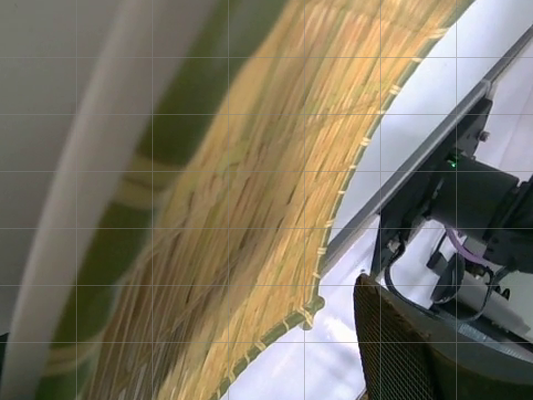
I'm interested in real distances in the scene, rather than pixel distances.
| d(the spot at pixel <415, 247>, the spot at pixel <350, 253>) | 21.5 cm |
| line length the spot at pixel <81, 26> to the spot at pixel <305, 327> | 24.4 cm |
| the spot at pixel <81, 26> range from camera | 10.1 cm |
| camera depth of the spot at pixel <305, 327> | 29.7 cm |
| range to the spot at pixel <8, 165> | 10.1 cm |
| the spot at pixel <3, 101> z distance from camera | 9.5 cm |
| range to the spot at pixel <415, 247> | 49.7 cm |
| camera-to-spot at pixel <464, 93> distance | 37.2 cm |
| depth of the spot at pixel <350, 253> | 31.3 cm |
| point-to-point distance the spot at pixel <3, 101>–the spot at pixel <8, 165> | 1.5 cm |
